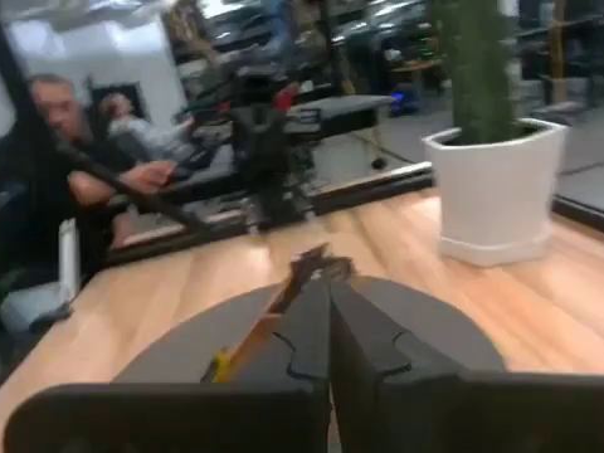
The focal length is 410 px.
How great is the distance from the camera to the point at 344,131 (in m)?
1.079

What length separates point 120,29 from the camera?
160.30 inches

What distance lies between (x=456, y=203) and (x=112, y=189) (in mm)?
566

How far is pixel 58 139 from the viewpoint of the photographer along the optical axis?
683mm

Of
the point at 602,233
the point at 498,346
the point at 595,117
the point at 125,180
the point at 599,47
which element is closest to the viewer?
the point at 498,346

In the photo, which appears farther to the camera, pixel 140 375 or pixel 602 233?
pixel 602 233

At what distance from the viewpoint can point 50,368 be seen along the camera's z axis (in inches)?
18.56

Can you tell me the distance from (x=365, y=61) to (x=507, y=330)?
572.9 centimetres

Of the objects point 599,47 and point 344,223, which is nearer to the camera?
point 344,223

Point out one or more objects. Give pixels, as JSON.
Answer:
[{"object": "person", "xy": [66, 112]}]

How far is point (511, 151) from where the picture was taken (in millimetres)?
412

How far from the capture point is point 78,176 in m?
0.727

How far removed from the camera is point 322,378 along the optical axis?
59 millimetres

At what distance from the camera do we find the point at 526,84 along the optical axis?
15.458 feet

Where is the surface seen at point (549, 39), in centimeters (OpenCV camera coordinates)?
(267.5, -202.6, 448.0)

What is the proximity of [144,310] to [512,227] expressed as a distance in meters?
0.478

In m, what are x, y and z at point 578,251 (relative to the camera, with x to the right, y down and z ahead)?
(0.306, 0.027, 0.459)

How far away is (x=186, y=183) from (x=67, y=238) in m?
0.388
